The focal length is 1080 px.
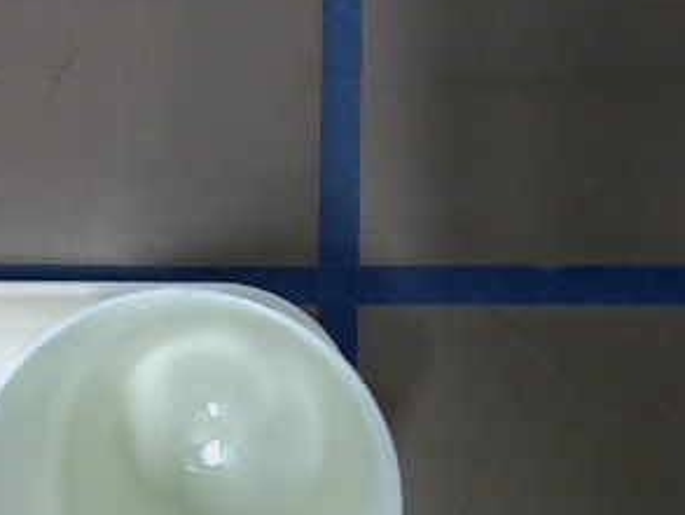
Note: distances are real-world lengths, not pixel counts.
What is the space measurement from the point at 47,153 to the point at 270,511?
104 millimetres

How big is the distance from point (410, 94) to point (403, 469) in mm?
93

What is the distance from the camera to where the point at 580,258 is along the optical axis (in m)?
0.27

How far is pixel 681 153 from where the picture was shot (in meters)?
0.27

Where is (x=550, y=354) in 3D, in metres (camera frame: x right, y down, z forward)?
(0.052, 0.024, 0.272)

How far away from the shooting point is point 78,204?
0.884 ft

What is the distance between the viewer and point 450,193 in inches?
10.69

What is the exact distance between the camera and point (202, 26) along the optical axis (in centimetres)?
27.0

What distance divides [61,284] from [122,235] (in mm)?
19

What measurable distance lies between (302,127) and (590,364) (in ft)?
0.30

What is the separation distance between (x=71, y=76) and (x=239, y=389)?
0.09m

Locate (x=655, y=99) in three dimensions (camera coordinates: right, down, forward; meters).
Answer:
(0.077, -0.039, 0.273)

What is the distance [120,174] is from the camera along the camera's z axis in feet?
0.89

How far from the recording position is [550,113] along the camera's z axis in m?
0.27

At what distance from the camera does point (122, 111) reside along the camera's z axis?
270 millimetres

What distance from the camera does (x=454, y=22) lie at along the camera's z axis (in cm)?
27.2

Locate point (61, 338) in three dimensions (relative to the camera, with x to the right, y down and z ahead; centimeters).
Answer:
(-5.1, 1.5, 19.6)
